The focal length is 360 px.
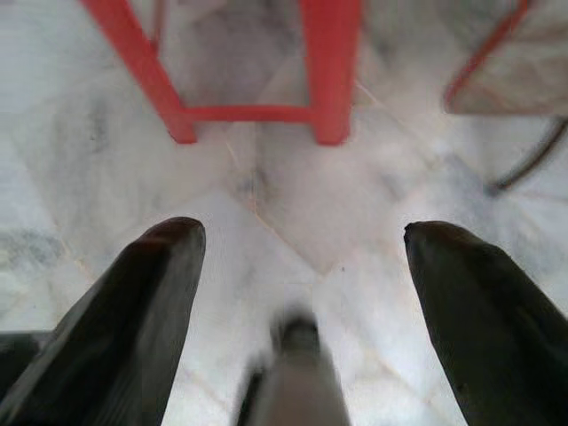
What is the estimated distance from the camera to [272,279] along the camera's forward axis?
66.1cm

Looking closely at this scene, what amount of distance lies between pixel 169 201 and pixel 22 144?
0.33m

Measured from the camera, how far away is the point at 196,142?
69.4 cm

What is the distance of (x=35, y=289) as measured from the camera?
0.69 metres

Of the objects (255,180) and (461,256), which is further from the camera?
(255,180)

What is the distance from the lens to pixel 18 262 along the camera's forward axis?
69.4 centimetres

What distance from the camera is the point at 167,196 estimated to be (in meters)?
0.69

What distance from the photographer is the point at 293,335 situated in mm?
649

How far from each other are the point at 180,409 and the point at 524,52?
2.339ft

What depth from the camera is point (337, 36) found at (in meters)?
0.37

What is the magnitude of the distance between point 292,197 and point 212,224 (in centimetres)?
15.9

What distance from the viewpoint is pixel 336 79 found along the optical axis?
458 millimetres

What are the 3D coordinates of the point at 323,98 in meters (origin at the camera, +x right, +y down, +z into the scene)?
(0.060, -0.155, 0.502)

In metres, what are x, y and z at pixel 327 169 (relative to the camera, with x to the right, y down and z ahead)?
(0.087, -0.075, 0.678)

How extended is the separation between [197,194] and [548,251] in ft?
2.17

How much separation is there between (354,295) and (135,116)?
21.45 inches

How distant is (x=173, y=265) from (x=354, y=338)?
2.062 ft

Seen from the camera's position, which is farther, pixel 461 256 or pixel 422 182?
pixel 422 182

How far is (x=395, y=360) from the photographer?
0.63m

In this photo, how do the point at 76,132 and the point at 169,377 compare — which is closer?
the point at 169,377

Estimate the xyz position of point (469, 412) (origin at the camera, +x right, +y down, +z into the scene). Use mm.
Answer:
(39, 42, 73)
